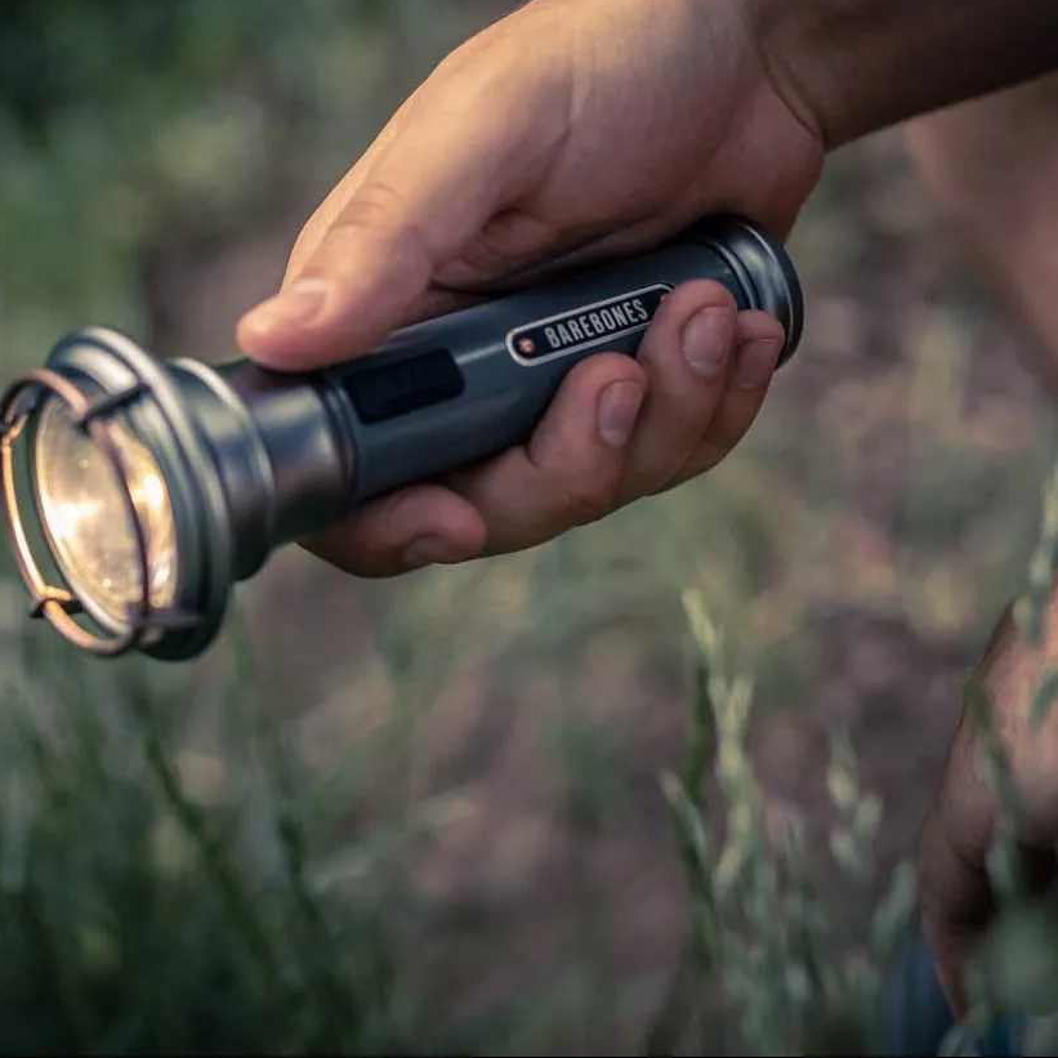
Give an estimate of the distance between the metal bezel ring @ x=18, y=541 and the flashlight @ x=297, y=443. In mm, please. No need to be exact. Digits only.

68

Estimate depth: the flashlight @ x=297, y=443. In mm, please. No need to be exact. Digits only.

543

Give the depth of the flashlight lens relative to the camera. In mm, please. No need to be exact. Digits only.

550

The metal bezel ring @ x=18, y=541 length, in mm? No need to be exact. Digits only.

61

